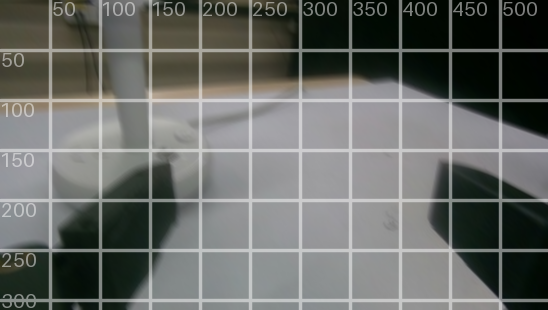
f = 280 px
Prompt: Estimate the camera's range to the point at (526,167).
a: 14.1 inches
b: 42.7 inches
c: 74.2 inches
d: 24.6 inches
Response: a

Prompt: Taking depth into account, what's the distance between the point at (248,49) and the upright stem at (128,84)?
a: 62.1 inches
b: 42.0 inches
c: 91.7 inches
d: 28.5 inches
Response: a

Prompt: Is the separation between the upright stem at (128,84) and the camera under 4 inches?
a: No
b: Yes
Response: a

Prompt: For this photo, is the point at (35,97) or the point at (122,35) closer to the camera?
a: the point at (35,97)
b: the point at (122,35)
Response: b

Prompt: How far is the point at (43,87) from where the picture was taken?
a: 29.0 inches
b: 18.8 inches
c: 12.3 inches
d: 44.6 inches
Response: d

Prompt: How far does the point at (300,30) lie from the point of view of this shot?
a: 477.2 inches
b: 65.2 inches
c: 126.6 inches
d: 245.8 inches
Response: b

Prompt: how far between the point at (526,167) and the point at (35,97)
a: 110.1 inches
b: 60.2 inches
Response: b

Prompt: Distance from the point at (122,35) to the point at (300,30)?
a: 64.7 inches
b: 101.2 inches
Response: a

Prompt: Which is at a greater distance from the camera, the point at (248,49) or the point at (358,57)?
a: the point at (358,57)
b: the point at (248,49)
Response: b

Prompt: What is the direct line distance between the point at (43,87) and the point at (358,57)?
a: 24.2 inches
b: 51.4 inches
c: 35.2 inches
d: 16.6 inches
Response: b

